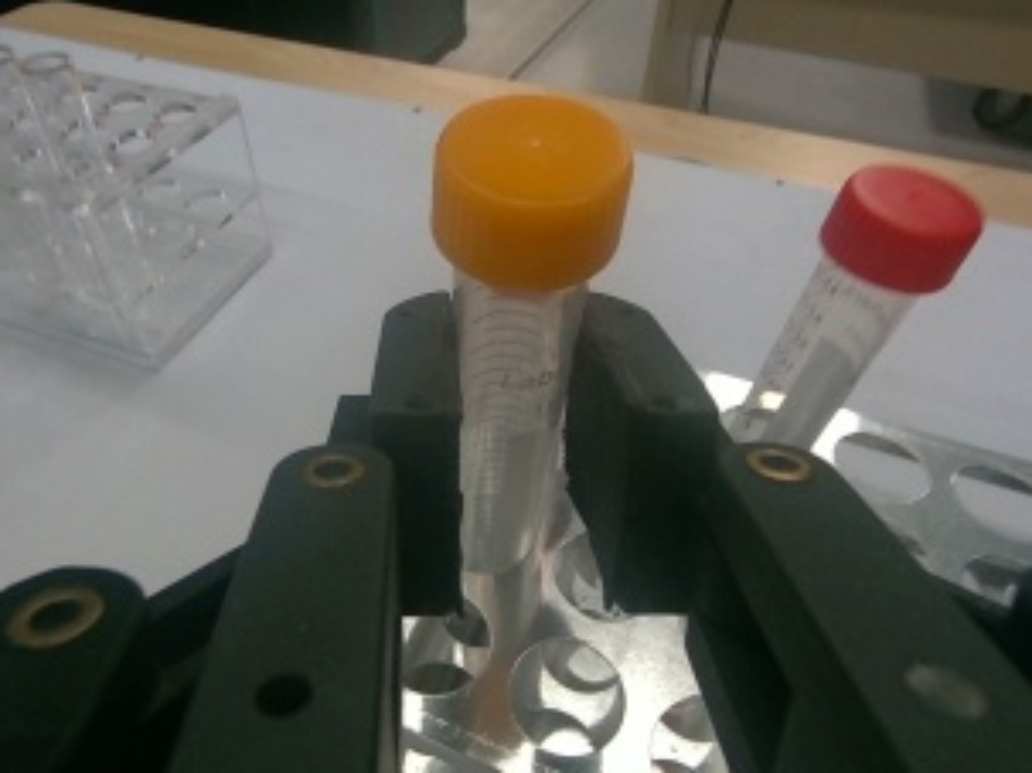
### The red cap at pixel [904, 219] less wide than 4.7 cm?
yes

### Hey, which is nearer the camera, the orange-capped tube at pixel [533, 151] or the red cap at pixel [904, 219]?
the orange-capped tube

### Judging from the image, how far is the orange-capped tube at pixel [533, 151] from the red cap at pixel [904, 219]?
2.9 in

